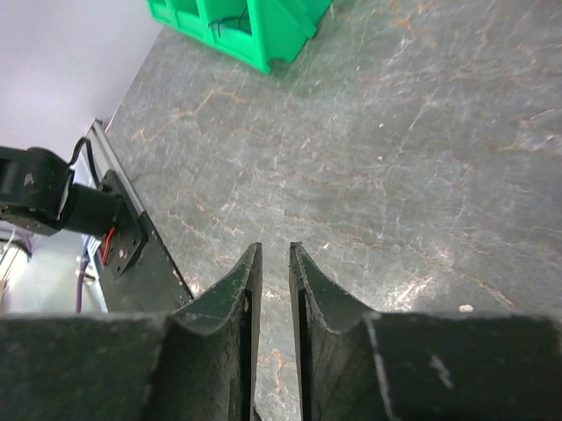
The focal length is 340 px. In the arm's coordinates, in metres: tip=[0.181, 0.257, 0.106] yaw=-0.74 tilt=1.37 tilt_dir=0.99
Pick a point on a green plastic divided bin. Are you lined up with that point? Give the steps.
Green plastic divided bin: pixel (256, 31)
Spot straight below the gripper: (370, 288)
Error right in the image ≈ -0.045 m
Error up in the image ≈ 0.212 m
Image right, in the arm's axes = (cos(yaw), sin(yaw)) = (cos(-0.74), sin(-0.74)) = (0.738, -0.674)
Image up, in the arm's axes = (-sin(yaw), cos(yaw)) = (0.674, 0.738)
Move = error right · image right + error up · image up = -0.045 · (0.738, -0.674) + 0.212 · (0.674, 0.738) = (0.110, 0.187) m
Target = tip + move = (0.181, 0.257) + (0.110, 0.187) = (0.291, 0.444) m
Length of the move = √(0.110² + 0.187²) = 0.217 m
Lined up (within 0.02 m)? 0.217 ≥ 0.02, so no
